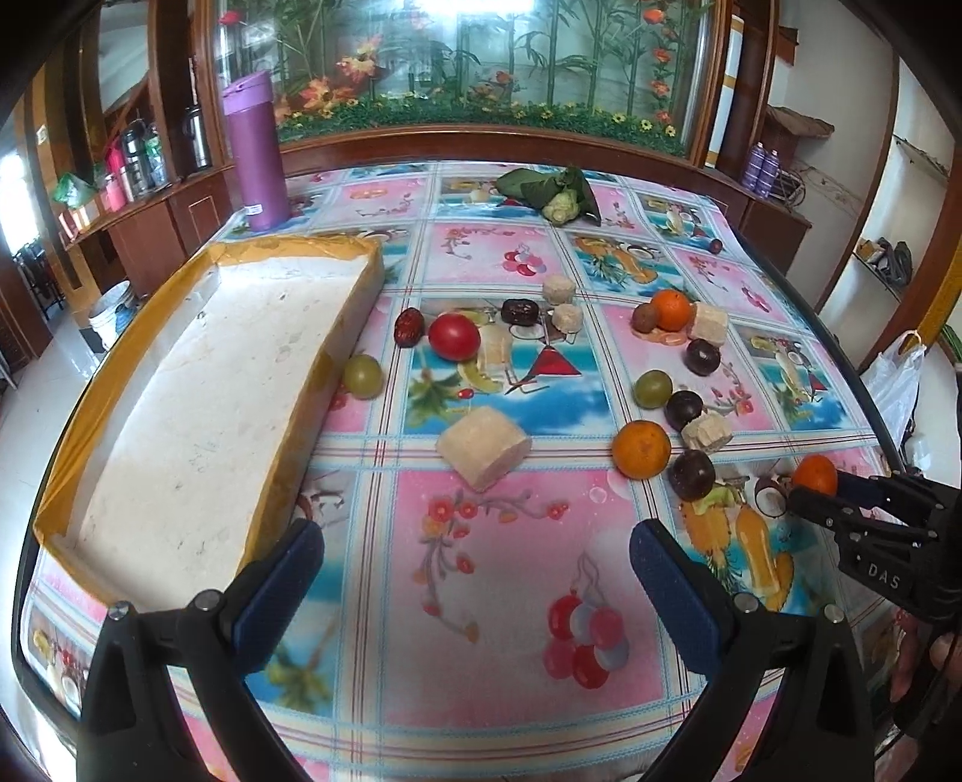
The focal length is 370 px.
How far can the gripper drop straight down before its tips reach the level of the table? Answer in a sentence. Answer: The tool tip's height over the table is 4.1cm.
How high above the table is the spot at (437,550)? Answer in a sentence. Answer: Measured up from the table, the spot at (437,550) is at 0.0cm.
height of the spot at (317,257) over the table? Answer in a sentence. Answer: The spot at (317,257) is 2.5cm above the table.
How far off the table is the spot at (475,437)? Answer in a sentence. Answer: Relative to the table, the height of the spot at (475,437) is 2.9cm.
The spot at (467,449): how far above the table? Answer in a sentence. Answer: Measured up from the table, the spot at (467,449) is at 2.7cm.
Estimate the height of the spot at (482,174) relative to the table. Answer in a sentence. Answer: The spot at (482,174) is 1.8cm above the table.
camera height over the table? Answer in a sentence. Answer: The camera is 16.6cm above the table.
